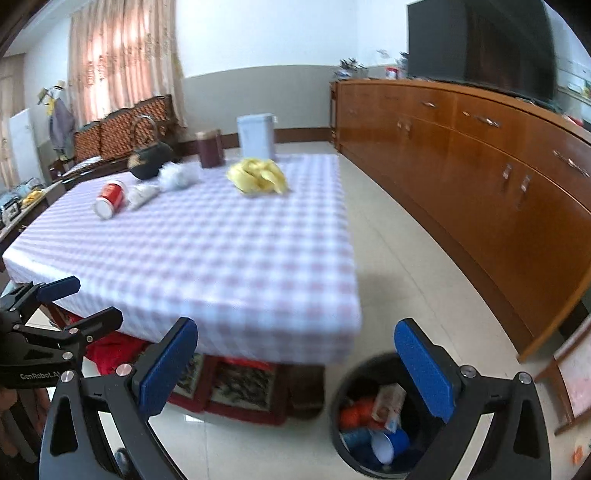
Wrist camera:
Of the pair the surface at (180,225) and the surface at (237,316), the one farther out is the surface at (180,225).
In camera coordinates, the surface at (238,169) has a depth of 0.388 meters.
Between the surface at (128,216) and the surface at (303,133), the one more in the foreground is the surface at (128,216).
The camera depth at the surface at (202,195) is 0.433 meters.
Looking through the camera, the surface at (132,148) is about 2.119 meters away.
